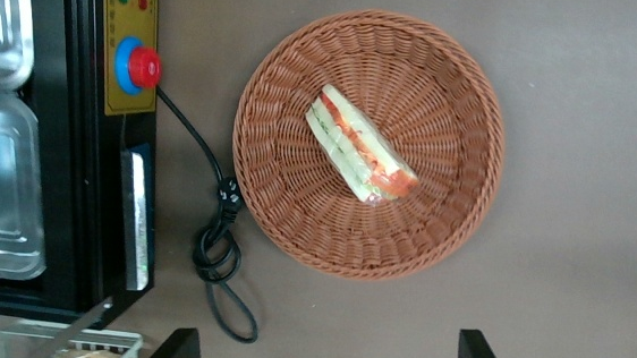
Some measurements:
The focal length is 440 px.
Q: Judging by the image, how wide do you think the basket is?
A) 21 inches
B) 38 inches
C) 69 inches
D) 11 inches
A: D
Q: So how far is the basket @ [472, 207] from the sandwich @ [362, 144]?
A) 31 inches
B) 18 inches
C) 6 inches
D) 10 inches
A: C
